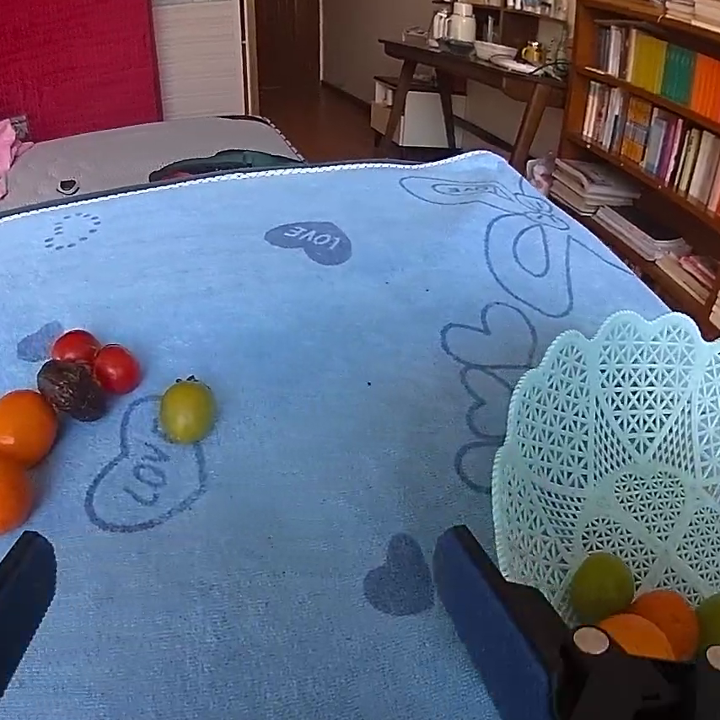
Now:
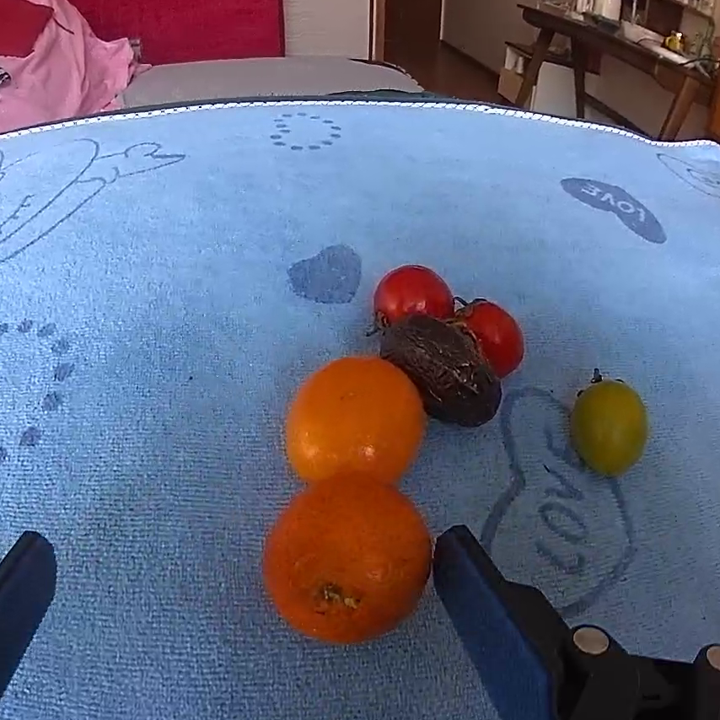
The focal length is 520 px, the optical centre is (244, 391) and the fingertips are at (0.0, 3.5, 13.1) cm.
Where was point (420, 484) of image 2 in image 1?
[61, 457]
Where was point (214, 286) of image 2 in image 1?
out of view
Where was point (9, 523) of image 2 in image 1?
out of view
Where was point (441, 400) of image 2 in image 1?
[58, 409]
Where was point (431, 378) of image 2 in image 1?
[52, 398]
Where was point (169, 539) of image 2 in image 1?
out of view
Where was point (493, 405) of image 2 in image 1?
[99, 409]
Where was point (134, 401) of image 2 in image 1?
out of view
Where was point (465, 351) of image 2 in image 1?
[70, 380]
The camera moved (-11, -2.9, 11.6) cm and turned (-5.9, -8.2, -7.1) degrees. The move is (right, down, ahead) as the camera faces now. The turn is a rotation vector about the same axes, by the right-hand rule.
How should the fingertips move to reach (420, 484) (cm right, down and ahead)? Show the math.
In image 1: (61, 457)
Lens distortion: too large to triangulate
Depth: about 14.5 cm
Right of the camera: about 5.2 cm
Down from the camera: about 2.7 cm
Offset = (right, down, depth) - fingertips = (5.2, 2.7, 14.5) - (0.0, 3.5, 13.1) = (5.2, -0.8, 1.4) cm
Would closing now pinch that exact spot? no
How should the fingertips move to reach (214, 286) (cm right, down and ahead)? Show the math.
In image 1: out of view, so can't triangulate
Depth: about 20.1 cm
Right of the camera = (x - centre x) * depth / focal length = (214 - 244) * 20.1 / 520 = -1.2 cm
Down from the camera = (y - centre y) * depth / focal length = (286 - 391) * 20.1 / 520 = -4.1 cm
Offset = (right, down, depth) - fingertips = (-1.2, -4.1, 20.1) - (0.0, 3.5, 13.1) = (-1.2, -7.6, 7.0) cm
Would closing now pinch that exact spot? no
